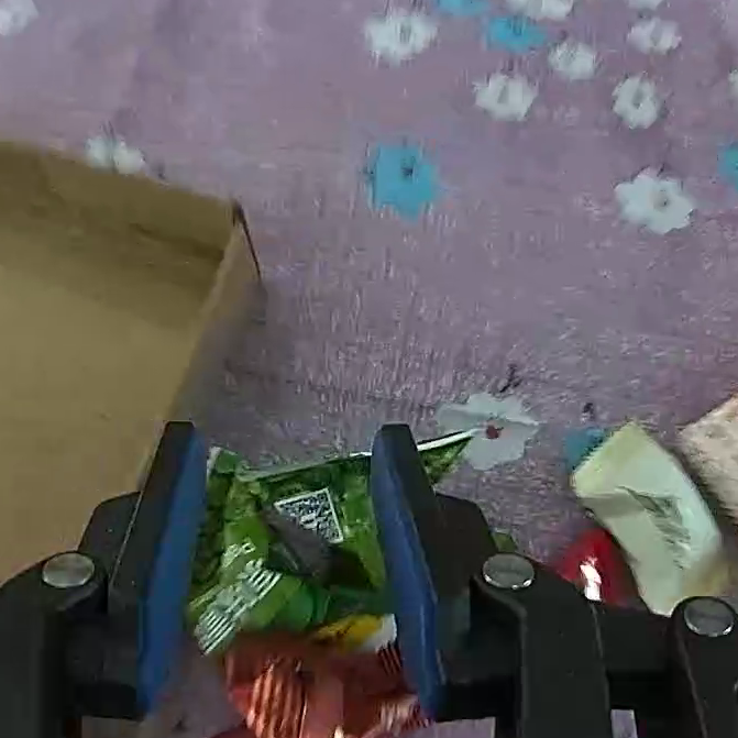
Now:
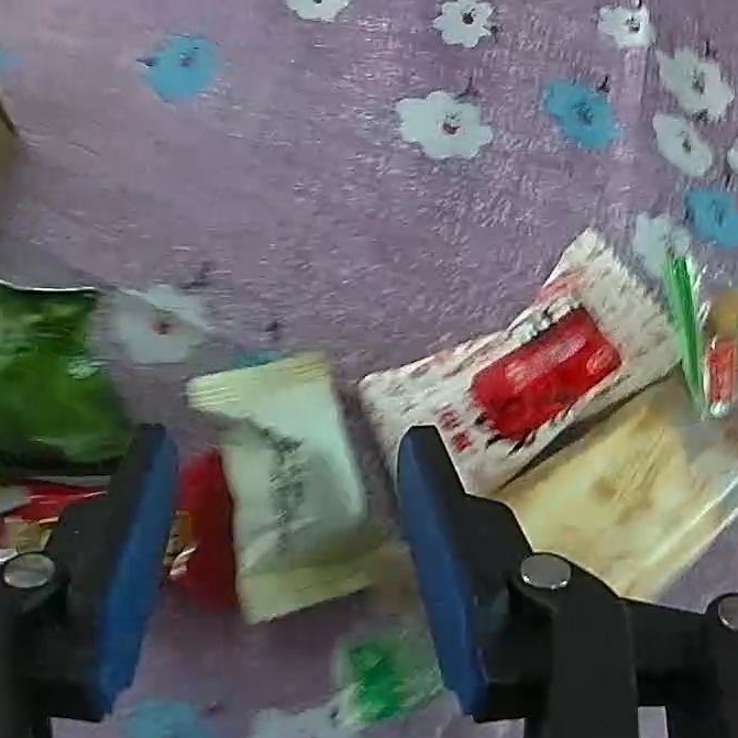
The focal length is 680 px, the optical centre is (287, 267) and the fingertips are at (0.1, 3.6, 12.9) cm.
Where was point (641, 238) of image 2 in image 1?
out of view
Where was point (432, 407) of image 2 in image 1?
out of view
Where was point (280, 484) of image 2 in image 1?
[668, 535]
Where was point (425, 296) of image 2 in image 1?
[690, 351]
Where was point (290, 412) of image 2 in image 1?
[649, 475]
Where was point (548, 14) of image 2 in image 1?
[694, 84]
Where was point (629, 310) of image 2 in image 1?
out of view
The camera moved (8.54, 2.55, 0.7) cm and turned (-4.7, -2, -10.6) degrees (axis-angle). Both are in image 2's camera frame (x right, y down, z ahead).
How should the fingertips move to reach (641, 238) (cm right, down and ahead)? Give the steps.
In image 1: out of view, so can't triangulate
Depth ≈ 16.0 cm
Right of the camera ≈ 9.2 cm
Down from the camera ≈ -0.8 cm
Offset = (right, down, depth) - fingertips = (9.2, -0.8, 16.0) - (0.1, 3.6, 12.9) = (9.1, -4.4, 3.1) cm
Between the fingers? no
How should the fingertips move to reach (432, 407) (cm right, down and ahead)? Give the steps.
In image 1: out of view, so can't triangulate
Depth ≈ 13.7 cm
Right of the camera = (x - centre x) · depth / focal length = (432 - 287) · 13.7 / 680 = 2.9 cm
Down from the camera = (y - centre y) · depth / focal length = (407 - 267) · 13.7 / 680 = 2.8 cm
Offset = (right, down, depth) - fingertips = (2.9, 2.8, 13.7) - (0.1, 3.6, 12.9) = (2.8, -0.8, 0.8) cm
Between the fingers? maybe
